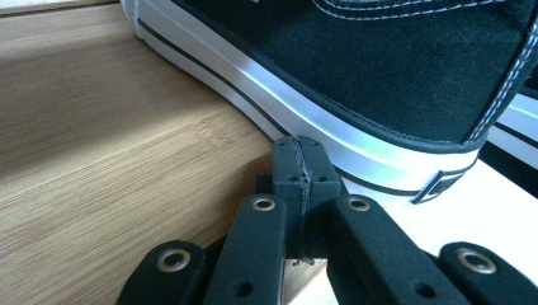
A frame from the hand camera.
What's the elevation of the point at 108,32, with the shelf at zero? It's 0.0 cm up.
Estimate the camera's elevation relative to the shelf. It's 9.3 cm up.
